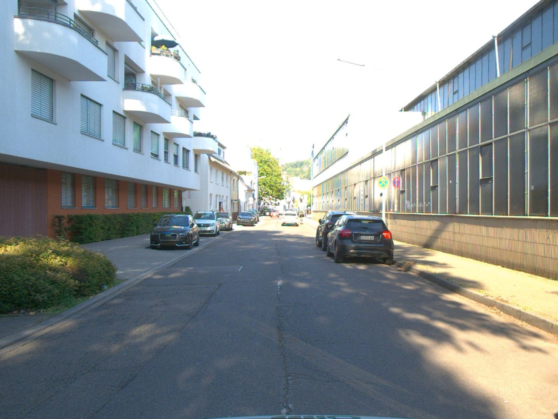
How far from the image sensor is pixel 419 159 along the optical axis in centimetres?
2284

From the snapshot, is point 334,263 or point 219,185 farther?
point 219,185

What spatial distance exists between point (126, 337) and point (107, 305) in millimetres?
3008

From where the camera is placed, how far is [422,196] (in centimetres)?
2209

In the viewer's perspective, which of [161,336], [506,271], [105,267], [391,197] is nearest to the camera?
[161,336]

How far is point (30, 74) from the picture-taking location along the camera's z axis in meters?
18.9

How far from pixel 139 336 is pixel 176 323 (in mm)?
944

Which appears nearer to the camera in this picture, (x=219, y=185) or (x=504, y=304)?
(x=504, y=304)

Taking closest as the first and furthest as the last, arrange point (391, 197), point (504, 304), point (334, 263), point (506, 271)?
point (504, 304) < point (506, 271) < point (334, 263) < point (391, 197)

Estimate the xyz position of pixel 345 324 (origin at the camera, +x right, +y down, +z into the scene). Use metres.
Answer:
(0.92, 1.50, 7.73)

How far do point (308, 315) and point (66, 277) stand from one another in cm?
470

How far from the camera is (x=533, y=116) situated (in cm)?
1289

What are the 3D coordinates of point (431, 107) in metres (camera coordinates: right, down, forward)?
(11.13, -7.06, 40.90)

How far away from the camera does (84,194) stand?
27.9m

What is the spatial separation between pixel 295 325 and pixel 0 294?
4.70 m

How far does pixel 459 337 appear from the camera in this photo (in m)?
7.00

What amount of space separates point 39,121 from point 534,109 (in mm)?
15611

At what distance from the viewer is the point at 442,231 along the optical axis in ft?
63.4

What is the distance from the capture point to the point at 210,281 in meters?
12.6

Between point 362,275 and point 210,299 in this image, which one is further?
point 362,275

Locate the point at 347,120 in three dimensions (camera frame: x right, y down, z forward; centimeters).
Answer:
(553, -678, 4510)

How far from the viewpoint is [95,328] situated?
25.7 ft

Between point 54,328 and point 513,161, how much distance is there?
11.1 metres
